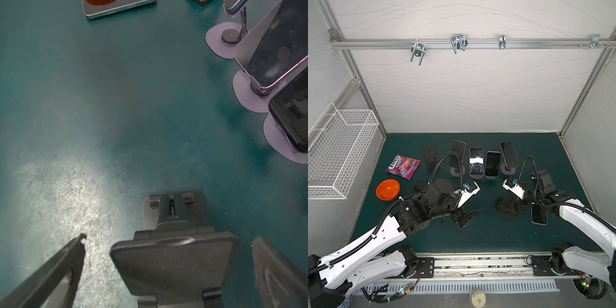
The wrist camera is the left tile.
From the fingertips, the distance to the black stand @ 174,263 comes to 0.5 inches.
